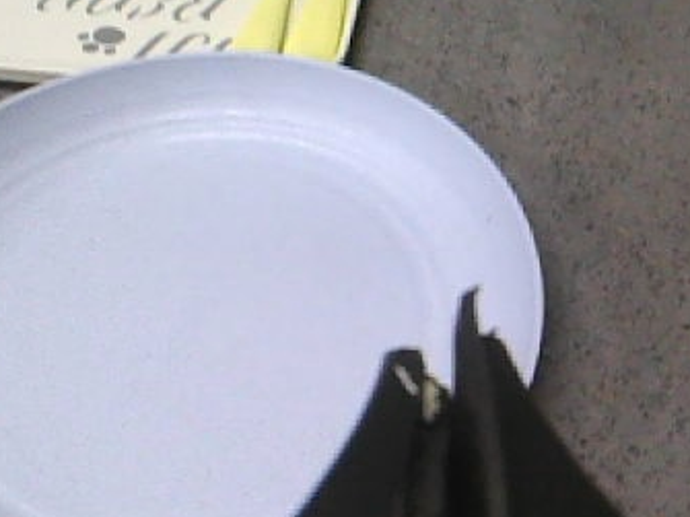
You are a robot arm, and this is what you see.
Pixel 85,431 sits 32.9 centimetres from the camera.
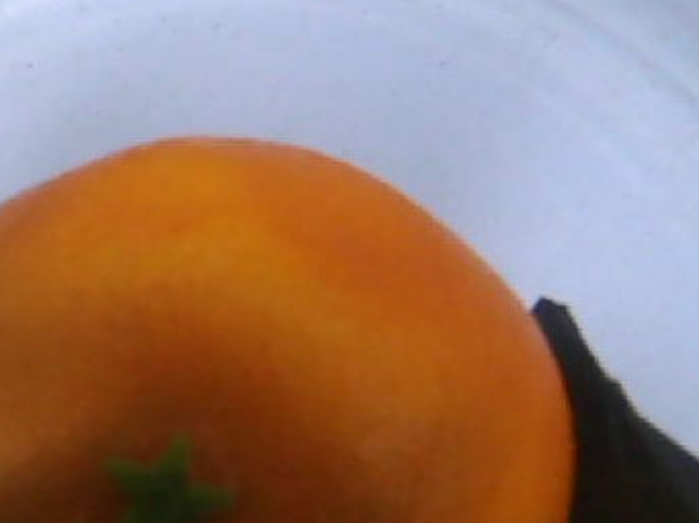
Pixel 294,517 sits 8.1 centimetres from the camera.
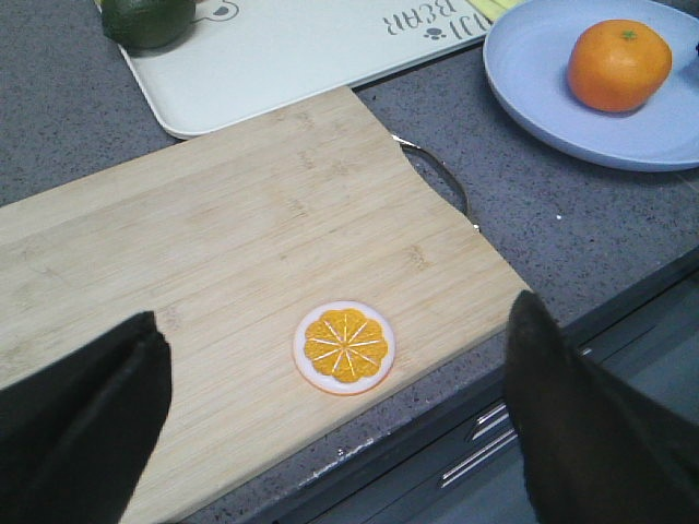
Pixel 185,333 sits 31.1 centimetres from the camera.
